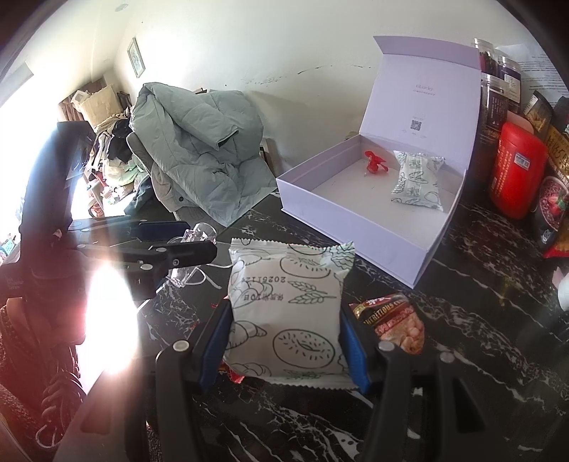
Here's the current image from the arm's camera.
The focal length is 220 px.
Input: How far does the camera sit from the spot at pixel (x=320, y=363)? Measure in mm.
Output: 89
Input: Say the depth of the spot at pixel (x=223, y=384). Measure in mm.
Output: 181
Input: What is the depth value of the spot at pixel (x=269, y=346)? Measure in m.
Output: 0.093
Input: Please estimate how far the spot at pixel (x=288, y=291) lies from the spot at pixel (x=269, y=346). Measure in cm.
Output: 2.8
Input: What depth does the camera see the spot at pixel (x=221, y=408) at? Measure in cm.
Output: 16.2
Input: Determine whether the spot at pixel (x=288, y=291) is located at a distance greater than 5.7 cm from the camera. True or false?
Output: True.
